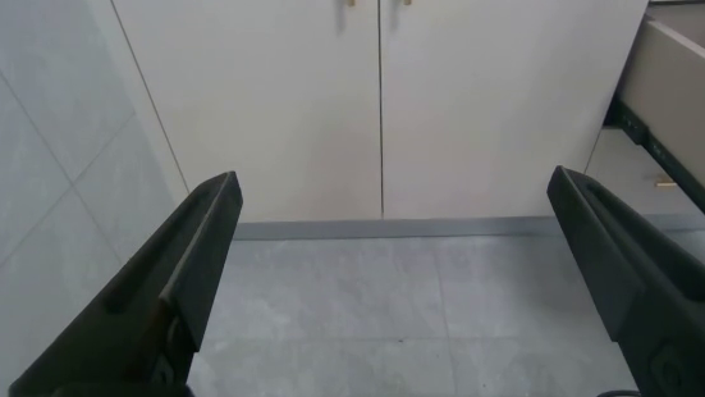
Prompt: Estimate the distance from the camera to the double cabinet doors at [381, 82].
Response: 71.8 cm

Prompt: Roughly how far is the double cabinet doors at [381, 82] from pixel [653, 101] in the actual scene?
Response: 43.2 cm

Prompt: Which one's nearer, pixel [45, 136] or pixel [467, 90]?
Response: pixel [45, 136]

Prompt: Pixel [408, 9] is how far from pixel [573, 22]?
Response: 26.0 cm

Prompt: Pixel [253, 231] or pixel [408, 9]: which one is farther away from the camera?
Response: pixel [253, 231]

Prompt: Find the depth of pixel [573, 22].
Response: 64.0 cm

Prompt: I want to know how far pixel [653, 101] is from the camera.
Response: 63.7 cm

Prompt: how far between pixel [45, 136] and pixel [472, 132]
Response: 66.9 cm

